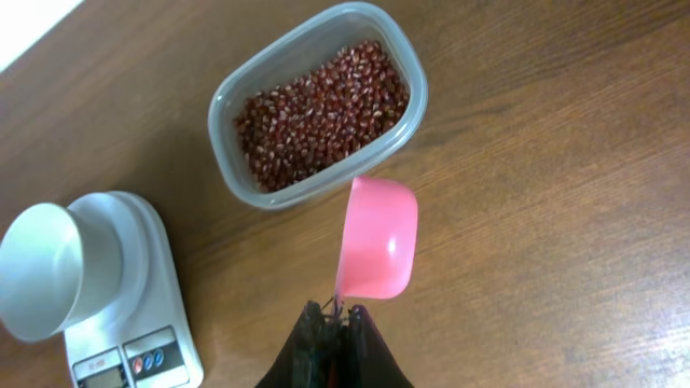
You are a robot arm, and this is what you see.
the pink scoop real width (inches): 0.9
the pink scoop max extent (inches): 1.4
